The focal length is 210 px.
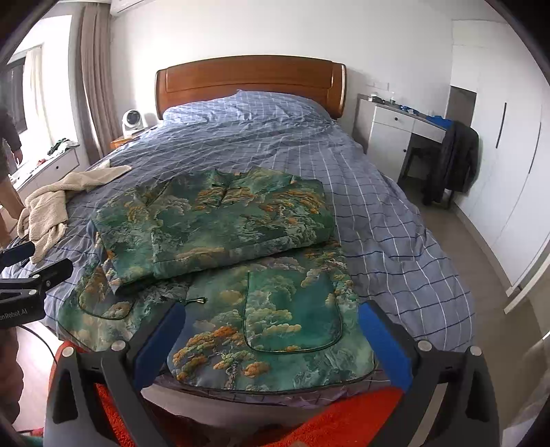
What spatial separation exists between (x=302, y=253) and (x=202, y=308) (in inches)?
7.60

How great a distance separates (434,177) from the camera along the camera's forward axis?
1419 millimetres

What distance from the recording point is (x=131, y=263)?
30.4 centimetres

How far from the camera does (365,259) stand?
402mm

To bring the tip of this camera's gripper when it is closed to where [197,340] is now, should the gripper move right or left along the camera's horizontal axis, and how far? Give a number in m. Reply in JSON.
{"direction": "left", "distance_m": 0.102}

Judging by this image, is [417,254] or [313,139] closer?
[417,254]

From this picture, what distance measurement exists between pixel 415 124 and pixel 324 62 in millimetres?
950

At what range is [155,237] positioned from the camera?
0.35m

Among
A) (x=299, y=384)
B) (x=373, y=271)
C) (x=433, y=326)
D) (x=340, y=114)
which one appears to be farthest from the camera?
(x=340, y=114)

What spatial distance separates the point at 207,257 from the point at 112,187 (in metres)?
0.62

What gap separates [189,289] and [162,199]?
0.998 feet

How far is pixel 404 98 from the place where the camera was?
4.886ft

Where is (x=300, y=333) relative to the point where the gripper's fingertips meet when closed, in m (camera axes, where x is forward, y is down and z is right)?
(0.124, 0.090, 0.036)

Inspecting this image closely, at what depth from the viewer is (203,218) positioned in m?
0.43

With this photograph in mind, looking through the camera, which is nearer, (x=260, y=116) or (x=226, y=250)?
(x=226, y=250)

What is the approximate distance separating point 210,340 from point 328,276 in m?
0.20

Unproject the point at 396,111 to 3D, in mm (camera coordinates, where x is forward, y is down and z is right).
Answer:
(1301, -1031, 1028)

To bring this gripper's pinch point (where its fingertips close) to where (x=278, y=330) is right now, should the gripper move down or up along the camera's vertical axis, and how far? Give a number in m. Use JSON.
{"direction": "down", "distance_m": 0.088}

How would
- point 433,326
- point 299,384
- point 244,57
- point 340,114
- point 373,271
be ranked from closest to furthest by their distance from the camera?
1. point 299,384
2. point 433,326
3. point 373,271
4. point 244,57
5. point 340,114

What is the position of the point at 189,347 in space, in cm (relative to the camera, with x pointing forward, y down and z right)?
(23.5, 14.7, -10.9)

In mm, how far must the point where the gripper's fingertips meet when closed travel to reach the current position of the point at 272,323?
159

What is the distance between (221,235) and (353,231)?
30.1 centimetres

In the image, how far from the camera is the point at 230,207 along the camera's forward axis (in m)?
0.46

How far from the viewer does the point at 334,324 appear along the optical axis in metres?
0.26

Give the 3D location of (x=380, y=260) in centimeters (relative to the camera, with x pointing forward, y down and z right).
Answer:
(39.6, 4.9, 22.3)

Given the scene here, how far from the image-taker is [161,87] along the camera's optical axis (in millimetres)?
1410
